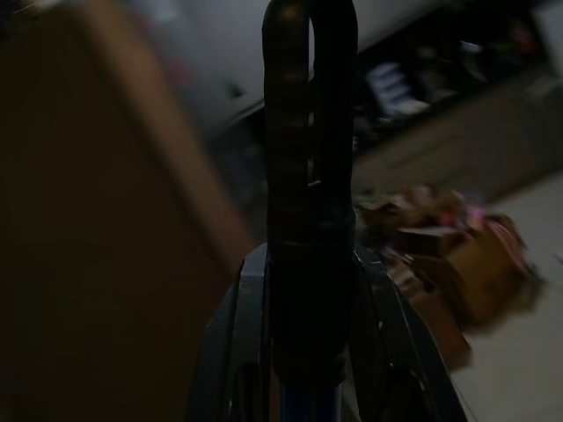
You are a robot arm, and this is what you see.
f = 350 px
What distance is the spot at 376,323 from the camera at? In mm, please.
72
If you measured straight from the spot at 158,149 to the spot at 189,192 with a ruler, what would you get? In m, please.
0.070
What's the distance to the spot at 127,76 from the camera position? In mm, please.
454
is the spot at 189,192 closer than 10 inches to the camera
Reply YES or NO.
NO.
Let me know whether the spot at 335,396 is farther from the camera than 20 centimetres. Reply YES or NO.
NO.
